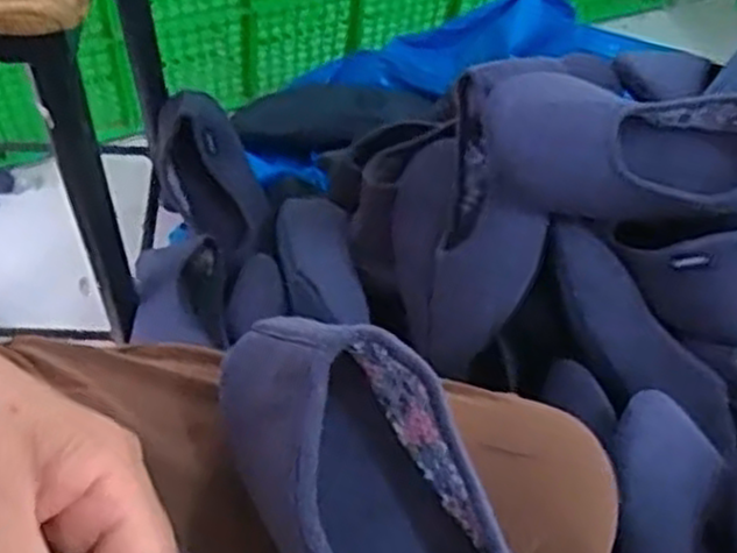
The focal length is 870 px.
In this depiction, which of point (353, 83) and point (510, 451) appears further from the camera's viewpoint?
point (353, 83)

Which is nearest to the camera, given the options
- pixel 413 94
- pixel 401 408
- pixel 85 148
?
pixel 401 408

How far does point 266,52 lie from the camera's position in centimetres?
115.7

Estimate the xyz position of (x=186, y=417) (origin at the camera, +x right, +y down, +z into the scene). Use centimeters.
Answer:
(-8.4, 6.5, 39.2)

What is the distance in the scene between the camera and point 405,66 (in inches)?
42.92

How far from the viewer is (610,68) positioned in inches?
29.60

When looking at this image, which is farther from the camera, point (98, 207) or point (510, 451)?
point (98, 207)

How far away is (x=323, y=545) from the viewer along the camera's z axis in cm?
31.0

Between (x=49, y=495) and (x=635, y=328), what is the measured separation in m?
0.49

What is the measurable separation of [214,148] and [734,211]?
47.4 cm

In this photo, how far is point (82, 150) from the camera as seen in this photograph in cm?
60.1

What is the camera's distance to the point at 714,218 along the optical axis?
66.0 centimetres

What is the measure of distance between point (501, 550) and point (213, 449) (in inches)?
5.25

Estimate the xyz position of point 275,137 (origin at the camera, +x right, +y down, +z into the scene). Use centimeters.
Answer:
(-11.7, -17.1, 109.0)

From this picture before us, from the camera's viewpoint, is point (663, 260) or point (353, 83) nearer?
point (663, 260)

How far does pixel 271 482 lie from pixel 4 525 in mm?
119

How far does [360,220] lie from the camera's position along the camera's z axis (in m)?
0.79

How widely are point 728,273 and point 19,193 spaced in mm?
816

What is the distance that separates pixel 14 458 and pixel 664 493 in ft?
1.42

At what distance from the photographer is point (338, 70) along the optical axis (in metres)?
1.10

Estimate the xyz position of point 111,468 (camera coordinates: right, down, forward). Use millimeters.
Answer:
(-77, 57, 252)

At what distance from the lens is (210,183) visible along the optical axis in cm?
88.0

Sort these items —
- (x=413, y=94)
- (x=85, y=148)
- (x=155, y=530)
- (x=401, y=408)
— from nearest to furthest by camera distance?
(x=155, y=530), (x=401, y=408), (x=85, y=148), (x=413, y=94)
